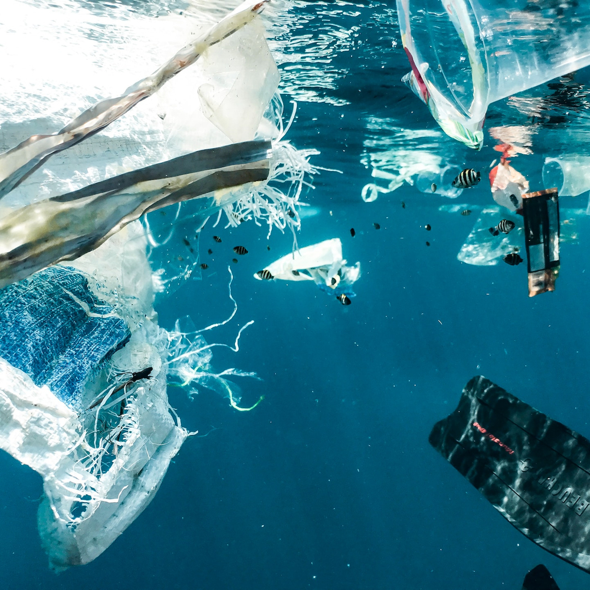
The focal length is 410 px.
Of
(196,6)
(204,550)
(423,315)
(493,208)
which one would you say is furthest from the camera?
(423,315)

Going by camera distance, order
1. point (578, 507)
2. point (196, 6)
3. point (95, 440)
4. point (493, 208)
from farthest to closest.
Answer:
point (493, 208) > point (578, 507) > point (196, 6) > point (95, 440)

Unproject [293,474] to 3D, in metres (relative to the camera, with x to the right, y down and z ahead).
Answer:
(-0.06, 7.69, 17.77)

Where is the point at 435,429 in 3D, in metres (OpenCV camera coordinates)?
(2.80, 2.68, 8.25)

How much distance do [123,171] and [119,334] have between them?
1.14 metres

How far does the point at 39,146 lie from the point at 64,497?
1902 mm

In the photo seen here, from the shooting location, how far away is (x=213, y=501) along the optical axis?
32750 millimetres

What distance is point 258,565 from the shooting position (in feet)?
47.7

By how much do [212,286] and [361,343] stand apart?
13.0 metres

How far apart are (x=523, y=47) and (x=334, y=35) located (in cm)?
208

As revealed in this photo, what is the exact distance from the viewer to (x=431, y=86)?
264 centimetres

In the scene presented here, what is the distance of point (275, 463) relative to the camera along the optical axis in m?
20.5

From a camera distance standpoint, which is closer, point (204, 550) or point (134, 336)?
point (134, 336)

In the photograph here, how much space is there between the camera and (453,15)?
212cm

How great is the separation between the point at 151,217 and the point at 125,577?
54.0 ft

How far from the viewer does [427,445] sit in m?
19.2

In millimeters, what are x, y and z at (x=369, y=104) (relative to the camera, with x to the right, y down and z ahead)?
(1336, -3434, 7488)

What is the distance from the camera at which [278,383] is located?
82.6 ft

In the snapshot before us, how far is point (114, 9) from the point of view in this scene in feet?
11.6

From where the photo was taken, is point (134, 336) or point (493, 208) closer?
point (134, 336)

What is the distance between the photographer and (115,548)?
15750 mm

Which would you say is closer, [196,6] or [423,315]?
[196,6]

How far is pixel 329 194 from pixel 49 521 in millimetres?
15356
